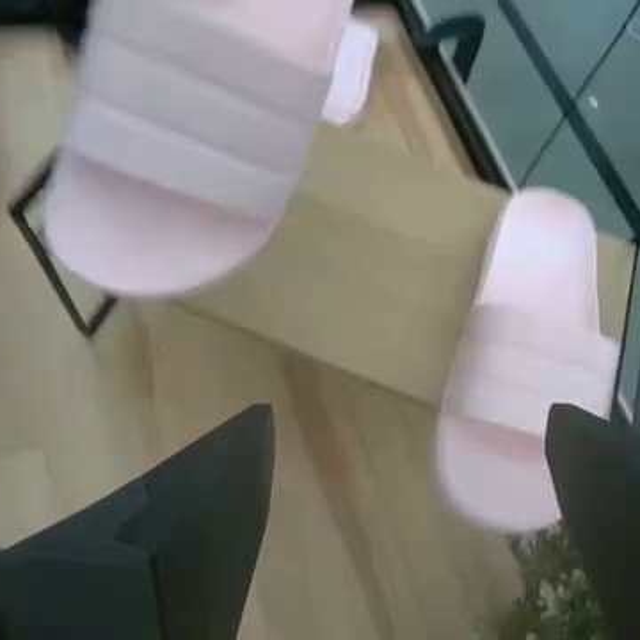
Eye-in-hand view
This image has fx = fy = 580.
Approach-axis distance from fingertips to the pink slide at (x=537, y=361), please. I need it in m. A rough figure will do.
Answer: Around 0.20 m.
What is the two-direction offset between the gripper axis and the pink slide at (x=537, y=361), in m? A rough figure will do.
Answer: Right 0.09 m, then down 0.08 m.
